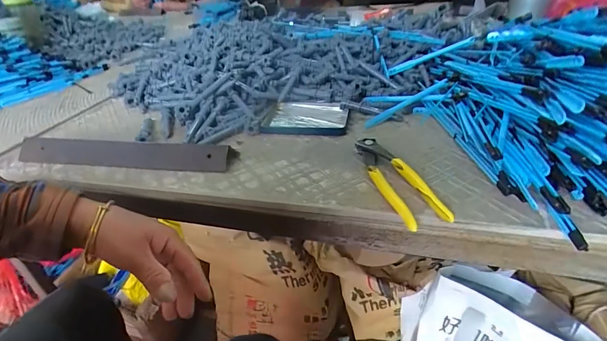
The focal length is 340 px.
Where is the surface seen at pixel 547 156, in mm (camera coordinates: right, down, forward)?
(251, -14, 353)

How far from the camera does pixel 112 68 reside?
0.839 meters

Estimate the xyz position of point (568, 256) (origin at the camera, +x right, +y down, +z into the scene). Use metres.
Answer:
(0.245, 0.080, 0.318)

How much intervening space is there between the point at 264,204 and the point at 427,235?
0.175m

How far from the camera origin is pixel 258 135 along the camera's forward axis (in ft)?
1.635

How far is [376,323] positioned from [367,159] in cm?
50.9

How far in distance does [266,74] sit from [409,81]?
0.245 meters

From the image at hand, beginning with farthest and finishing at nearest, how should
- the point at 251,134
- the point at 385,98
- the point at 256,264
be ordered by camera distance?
1. the point at 256,264
2. the point at 385,98
3. the point at 251,134

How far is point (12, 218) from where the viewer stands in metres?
0.306

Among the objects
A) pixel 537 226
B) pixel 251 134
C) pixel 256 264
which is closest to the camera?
pixel 537 226

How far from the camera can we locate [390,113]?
49.2 centimetres

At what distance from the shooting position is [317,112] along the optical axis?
554 millimetres

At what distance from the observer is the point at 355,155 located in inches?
17.33

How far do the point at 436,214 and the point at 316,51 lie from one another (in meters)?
0.511

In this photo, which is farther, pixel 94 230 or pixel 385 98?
pixel 385 98

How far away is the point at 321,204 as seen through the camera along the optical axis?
36.3 centimetres

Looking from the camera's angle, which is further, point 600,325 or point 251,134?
point 600,325

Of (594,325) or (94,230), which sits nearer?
(94,230)

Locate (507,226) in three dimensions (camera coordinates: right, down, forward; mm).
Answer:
(190, 53, 320)

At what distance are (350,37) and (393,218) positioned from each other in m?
0.466

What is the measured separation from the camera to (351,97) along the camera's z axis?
54.1 centimetres

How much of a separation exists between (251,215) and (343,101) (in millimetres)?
239

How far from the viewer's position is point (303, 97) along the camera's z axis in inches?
22.74
